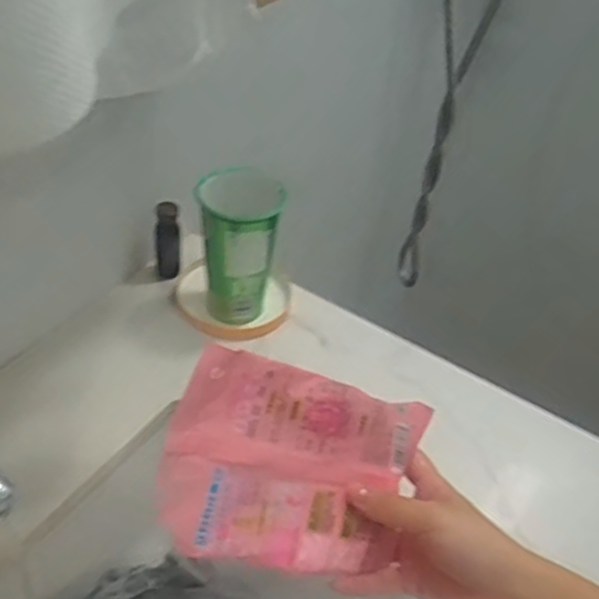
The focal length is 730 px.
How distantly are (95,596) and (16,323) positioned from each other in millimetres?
247

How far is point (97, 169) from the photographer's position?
67.7 cm

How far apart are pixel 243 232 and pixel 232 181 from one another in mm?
50

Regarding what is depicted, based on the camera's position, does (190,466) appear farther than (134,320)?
No

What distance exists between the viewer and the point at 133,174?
2.294ft

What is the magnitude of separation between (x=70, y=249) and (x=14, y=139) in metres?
0.392

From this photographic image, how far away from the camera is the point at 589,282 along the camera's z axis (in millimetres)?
1497

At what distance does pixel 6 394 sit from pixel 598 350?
1.316 metres

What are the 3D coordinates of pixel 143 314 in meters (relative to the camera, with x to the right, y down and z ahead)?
(-0.153, 0.015, 0.716)

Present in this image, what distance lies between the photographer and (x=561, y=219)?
4.595 feet

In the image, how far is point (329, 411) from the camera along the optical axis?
436 millimetres

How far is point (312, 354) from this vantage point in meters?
0.722

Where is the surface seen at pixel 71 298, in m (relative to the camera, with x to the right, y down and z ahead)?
(-0.216, -0.001, 0.692)

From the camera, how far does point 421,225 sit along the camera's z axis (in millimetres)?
1360

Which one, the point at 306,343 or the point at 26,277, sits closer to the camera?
the point at 26,277

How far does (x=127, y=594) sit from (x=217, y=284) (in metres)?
0.290

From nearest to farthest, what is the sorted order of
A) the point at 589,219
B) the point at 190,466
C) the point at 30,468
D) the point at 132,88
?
the point at 190,466
the point at 132,88
the point at 30,468
the point at 589,219

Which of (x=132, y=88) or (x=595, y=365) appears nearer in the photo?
(x=132, y=88)

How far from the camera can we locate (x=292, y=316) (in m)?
0.749

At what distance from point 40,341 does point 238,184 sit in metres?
0.232

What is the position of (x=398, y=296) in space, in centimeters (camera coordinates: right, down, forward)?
(19.7, -0.5, 145.8)

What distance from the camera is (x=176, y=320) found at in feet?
2.373

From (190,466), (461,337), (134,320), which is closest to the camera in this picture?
(190,466)
